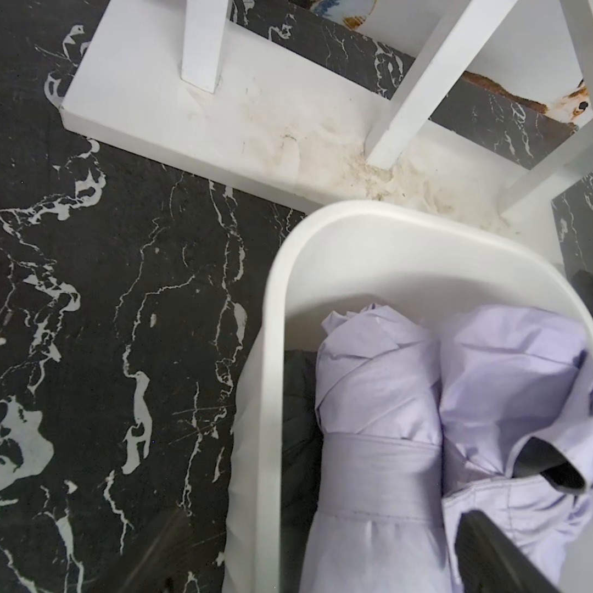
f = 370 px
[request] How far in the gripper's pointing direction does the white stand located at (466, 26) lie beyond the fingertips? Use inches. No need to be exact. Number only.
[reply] 9
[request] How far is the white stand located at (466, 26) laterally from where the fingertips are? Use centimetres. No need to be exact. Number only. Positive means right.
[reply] 9
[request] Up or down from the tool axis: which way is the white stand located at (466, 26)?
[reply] up
